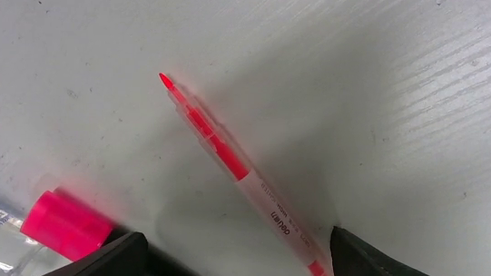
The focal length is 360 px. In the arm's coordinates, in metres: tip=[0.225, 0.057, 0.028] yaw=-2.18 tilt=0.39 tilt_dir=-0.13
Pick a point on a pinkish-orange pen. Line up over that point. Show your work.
Pinkish-orange pen: pixel (273, 211)
Where the gripper would land: (241, 227)
Offset right in the image ≈ 0.014 m
Offset up in the image ≈ 0.011 m
Image right, in the arm's axes = (cos(yaw), sin(yaw)) = (cos(-2.18), sin(-2.18)) = (-0.572, -0.820)
Image up, in the arm's axes = (-sin(yaw), cos(yaw)) = (0.820, -0.572)
Move = offset right × image right + offset up × image up = 0.014 × (-0.572, -0.820) + 0.011 × (0.820, -0.572) = (0.001, -0.018) m
Goal = tip + move = (0.225, 0.057) + (0.001, -0.018) = (0.226, 0.039) m
Length of the move = √(0.001² + (-0.018)²) = 0.018 m
Lined up before moving (within 0.02 m)? 0.018 < 0.02, so yes
